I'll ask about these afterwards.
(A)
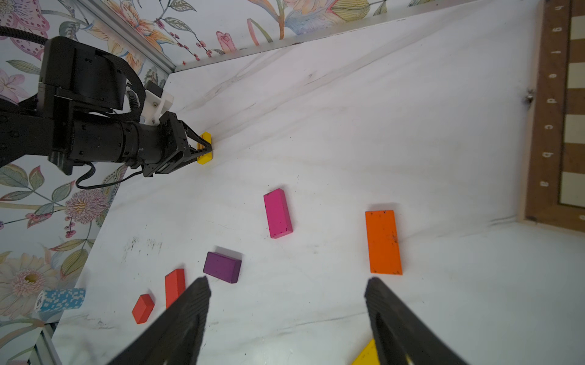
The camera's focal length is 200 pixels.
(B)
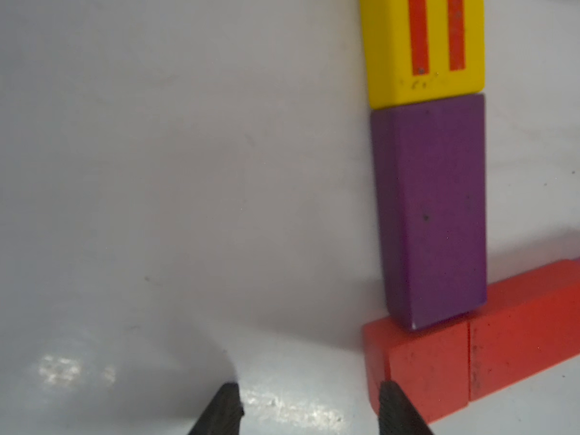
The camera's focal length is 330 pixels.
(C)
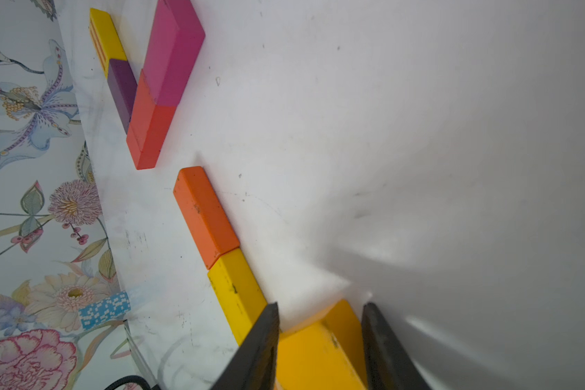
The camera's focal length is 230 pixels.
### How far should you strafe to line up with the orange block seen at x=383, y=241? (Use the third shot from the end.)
About 0.102m to the right, I think.

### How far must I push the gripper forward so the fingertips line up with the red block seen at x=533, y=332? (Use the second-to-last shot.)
That'd be 0.017m.

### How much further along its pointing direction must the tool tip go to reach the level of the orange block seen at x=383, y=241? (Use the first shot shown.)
0.102m more.

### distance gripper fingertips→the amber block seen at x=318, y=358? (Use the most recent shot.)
My estimate: 0.016m.

